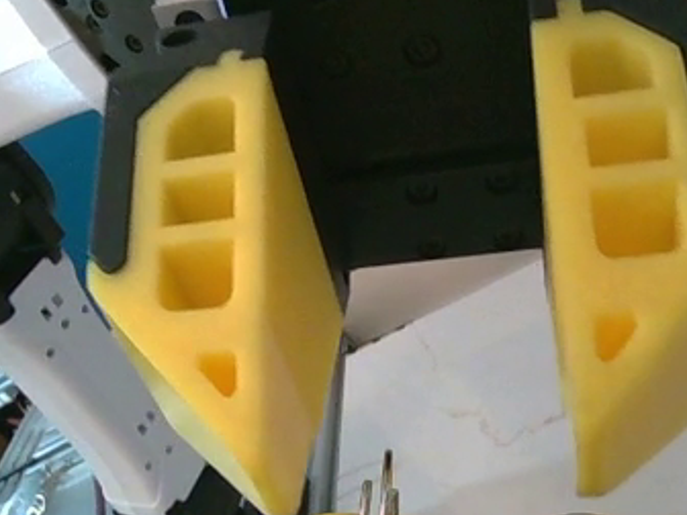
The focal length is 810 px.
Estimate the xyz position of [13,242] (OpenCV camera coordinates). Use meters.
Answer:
(-0.174, -0.008, 0.429)

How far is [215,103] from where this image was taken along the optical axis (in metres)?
0.122

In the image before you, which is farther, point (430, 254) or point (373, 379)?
point (373, 379)

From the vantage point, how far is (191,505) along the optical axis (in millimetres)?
544

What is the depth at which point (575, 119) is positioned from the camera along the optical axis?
0.104m

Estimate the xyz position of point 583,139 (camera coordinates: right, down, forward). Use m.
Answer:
(0.031, -0.015, 0.102)

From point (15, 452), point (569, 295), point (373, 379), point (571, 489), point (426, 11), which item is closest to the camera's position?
point (569, 295)

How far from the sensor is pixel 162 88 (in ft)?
0.412

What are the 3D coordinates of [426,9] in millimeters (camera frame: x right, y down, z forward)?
(14, -42, 136)

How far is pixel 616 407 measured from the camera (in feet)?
0.284

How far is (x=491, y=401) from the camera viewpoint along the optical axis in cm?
64.3

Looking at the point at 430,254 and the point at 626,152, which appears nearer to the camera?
the point at 626,152

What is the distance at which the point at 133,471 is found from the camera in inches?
20.00

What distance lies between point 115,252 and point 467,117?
7.1 cm

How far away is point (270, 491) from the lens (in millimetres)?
98

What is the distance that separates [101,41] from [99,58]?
2.1 cm

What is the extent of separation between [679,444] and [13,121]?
1.410 ft

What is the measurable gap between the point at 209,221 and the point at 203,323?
0.020 m

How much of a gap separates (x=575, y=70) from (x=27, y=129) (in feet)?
0.886

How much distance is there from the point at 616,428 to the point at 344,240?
8.5 cm

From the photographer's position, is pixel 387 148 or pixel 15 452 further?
pixel 15 452

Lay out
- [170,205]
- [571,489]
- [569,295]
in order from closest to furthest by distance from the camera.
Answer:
[569,295], [170,205], [571,489]

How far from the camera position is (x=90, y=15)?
0.253 meters
